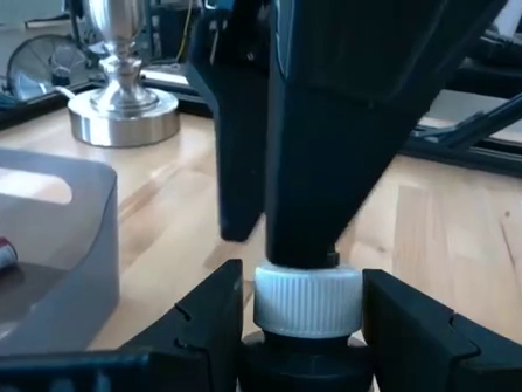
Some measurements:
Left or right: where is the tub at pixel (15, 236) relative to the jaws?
Looks like left.
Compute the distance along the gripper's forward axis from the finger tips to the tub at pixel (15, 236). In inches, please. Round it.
5 inches forward.
